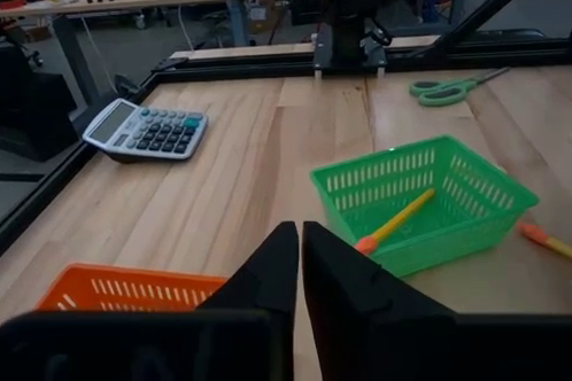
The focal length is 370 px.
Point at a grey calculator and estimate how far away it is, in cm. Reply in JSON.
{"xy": [144, 131], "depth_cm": 52.5}
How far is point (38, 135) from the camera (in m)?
2.122
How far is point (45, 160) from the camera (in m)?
2.211
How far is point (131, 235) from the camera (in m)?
0.387
